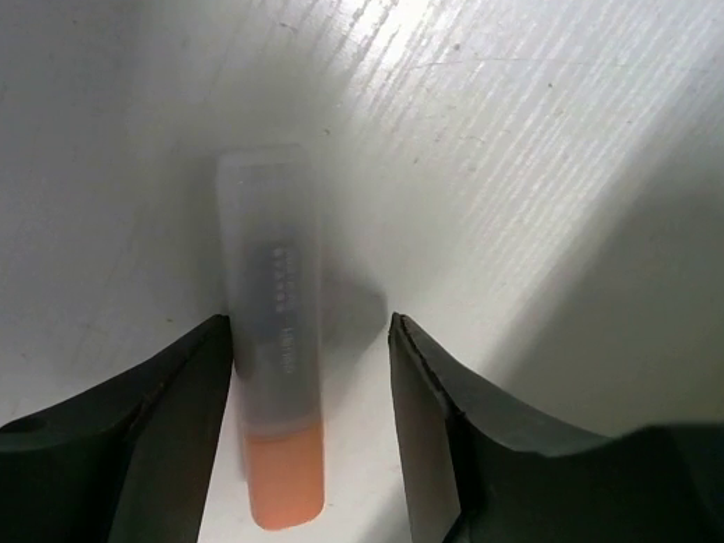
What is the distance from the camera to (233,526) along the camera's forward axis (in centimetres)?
19.3

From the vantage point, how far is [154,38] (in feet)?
0.358

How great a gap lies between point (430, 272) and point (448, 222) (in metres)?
0.016

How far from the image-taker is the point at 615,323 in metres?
0.178

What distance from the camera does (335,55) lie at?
0.388 ft

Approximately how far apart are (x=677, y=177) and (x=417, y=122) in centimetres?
7.8

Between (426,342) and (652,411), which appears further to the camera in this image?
(652,411)

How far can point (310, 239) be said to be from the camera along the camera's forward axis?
0.448 ft

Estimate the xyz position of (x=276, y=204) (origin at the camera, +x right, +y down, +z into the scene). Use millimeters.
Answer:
(-20, -16, 129)

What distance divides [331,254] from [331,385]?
1.80 inches

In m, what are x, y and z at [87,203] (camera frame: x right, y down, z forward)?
(-0.064, -0.016, 0.123)

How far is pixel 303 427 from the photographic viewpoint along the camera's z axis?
0.158 metres

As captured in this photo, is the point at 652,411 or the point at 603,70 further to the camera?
the point at 652,411

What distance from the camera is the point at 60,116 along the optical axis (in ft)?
0.370

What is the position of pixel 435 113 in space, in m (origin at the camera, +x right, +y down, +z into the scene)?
(0.017, -0.037, 0.130)

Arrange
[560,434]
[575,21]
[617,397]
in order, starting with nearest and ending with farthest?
[560,434], [575,21], [617,397]

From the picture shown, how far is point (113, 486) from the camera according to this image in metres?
0.069

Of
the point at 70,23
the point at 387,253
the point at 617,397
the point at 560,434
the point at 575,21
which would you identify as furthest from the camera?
the point at 617,397

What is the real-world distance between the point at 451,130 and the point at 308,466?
0.105 m

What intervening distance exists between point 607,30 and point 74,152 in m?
0.125

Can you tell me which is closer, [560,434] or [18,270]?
[560,434]

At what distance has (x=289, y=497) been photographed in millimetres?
167

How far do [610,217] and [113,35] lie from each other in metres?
0.134
